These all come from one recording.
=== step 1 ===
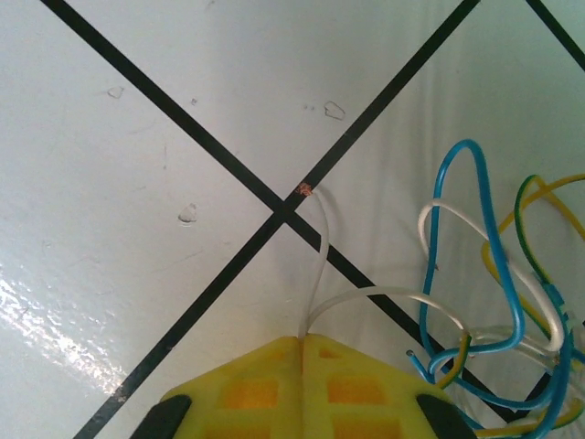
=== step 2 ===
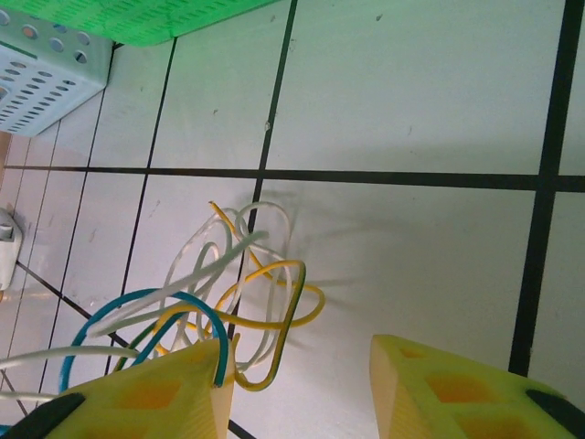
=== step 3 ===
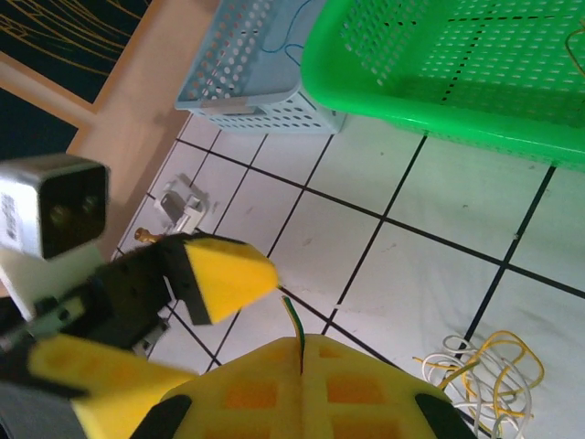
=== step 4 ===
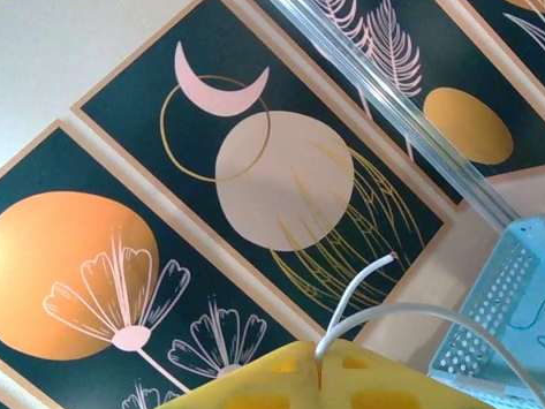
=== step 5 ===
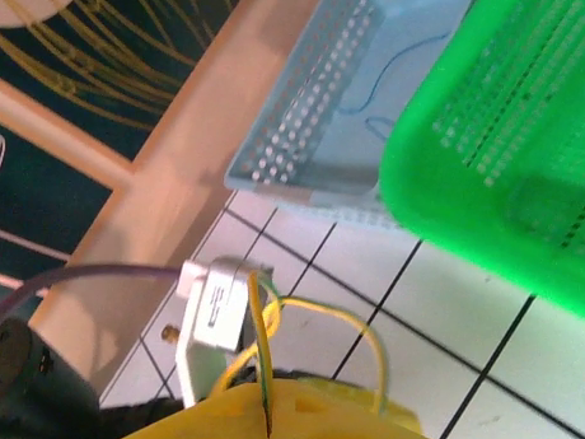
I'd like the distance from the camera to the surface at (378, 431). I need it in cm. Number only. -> 7.1
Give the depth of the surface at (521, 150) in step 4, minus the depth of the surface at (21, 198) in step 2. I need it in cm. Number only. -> 31.4
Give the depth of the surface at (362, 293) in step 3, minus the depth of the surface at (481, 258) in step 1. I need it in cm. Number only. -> 18.9
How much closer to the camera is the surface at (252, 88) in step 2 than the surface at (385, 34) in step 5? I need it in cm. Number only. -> 40.9
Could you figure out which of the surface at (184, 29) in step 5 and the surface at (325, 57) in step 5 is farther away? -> surface at (184, 29) in step 5
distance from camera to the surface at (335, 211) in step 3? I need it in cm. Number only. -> 34.3
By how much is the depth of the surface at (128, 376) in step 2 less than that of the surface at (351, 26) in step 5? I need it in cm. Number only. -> 49.9
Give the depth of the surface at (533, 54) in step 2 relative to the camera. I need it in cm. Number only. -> 9.2
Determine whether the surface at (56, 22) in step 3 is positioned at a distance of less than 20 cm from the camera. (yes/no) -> no
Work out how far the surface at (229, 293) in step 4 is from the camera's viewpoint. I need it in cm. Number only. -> 77.8
